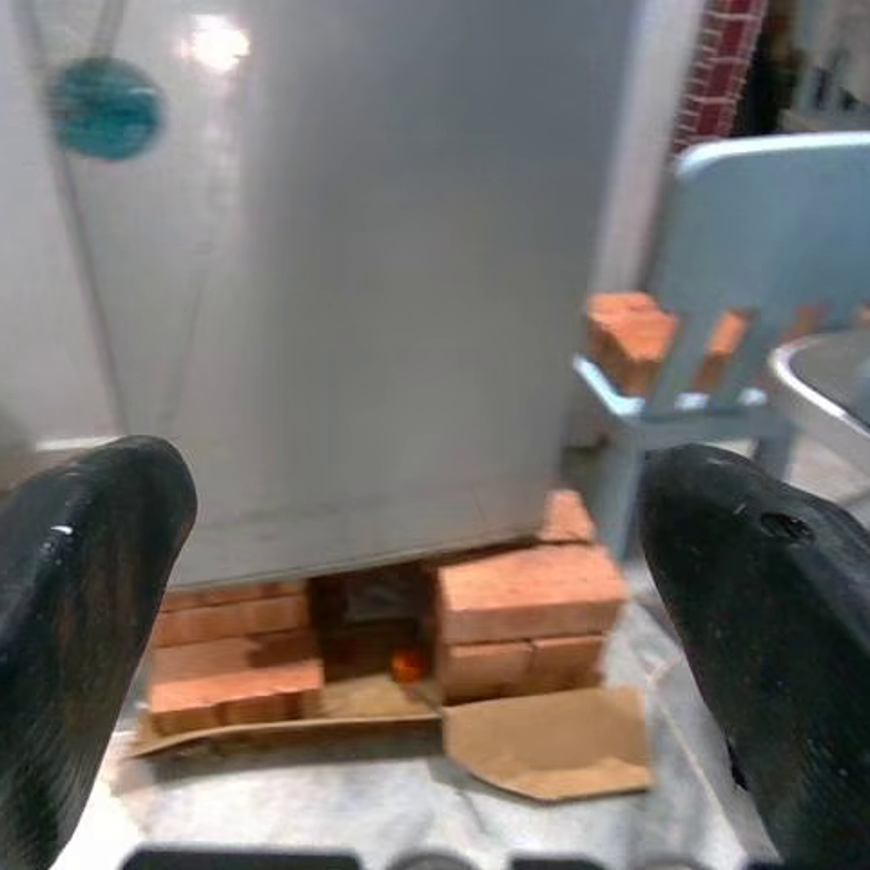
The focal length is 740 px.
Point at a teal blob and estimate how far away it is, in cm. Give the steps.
Pixel: (107, 109)
Edges: (51, 109), (162, 109)
Size in pixels = 162 - 51 = 111 px
Real size ≈ 7.6 cm
Distance = focal length · real size / size in pixels = 740 · 7.6 / 111 = 50.7 cm
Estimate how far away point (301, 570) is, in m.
0.831
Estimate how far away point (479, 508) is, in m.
0.838
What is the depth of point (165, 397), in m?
0.674
